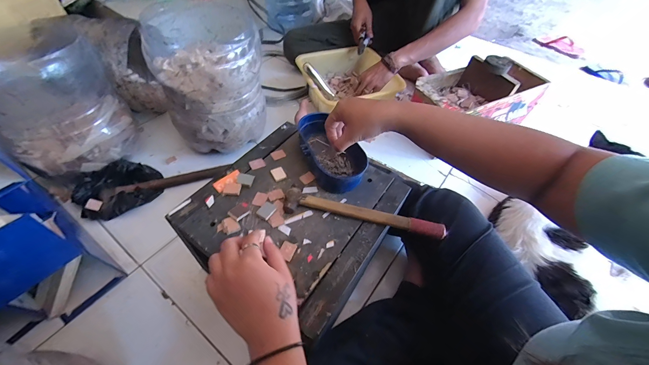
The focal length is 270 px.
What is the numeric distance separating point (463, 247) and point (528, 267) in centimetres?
18.7

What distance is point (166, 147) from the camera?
0.762 metres

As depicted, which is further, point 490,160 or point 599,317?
point 490,160

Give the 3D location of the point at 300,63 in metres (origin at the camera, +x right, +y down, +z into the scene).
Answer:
(-0.074, -0.365, 0.844)

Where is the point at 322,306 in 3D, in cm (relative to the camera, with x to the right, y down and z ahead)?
(-0.2, 15.2, 33.6)

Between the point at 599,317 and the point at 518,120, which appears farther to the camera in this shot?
the point at 518,120

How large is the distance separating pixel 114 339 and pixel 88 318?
0.068 meters

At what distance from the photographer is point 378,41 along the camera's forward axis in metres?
1.205

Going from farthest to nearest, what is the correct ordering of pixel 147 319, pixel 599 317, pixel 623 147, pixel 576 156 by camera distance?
pixel 623 147, pixel 147 319, pixel 576 156, pixel 599 317

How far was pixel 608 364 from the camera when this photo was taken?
0.626ft

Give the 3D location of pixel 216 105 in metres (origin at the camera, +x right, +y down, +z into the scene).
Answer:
(-0.244, -0.175, 0.621)

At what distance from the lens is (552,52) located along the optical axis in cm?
156.6

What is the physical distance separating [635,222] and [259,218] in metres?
0.392

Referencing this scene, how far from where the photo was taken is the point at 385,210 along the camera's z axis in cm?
43.0

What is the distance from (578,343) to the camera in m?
0.220

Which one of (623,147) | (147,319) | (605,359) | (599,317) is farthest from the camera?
(623,147)

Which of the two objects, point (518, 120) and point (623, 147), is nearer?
point (623, 147)

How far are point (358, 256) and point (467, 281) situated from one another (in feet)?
0.755

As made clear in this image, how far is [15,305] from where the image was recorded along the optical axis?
44.1 centimetres

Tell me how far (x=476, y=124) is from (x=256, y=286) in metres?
0.311

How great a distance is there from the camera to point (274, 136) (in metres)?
0.521

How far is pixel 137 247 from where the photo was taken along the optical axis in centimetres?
58.3

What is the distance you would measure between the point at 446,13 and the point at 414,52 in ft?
0.470
